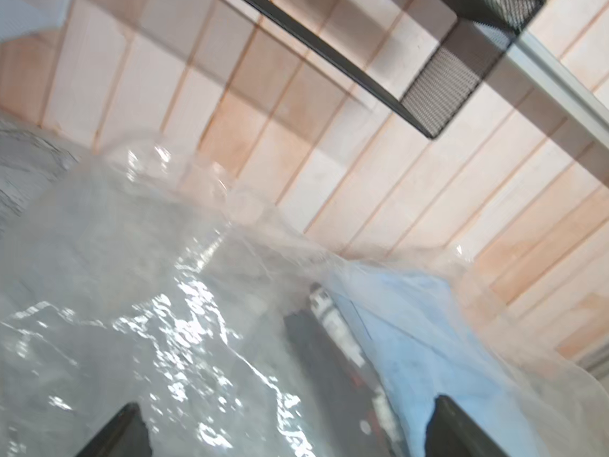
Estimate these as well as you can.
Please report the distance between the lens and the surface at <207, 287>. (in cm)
40.5
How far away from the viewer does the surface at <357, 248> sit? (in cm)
57.9
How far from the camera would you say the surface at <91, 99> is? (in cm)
43.3
